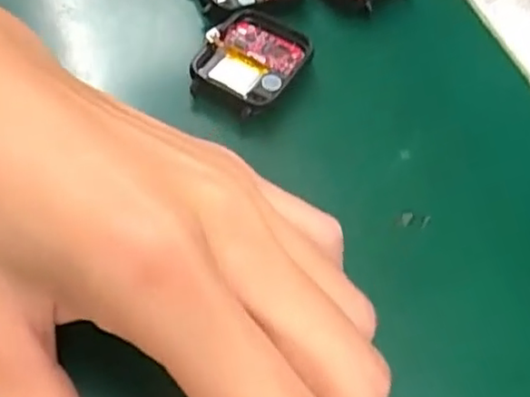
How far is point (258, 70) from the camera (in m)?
0.242
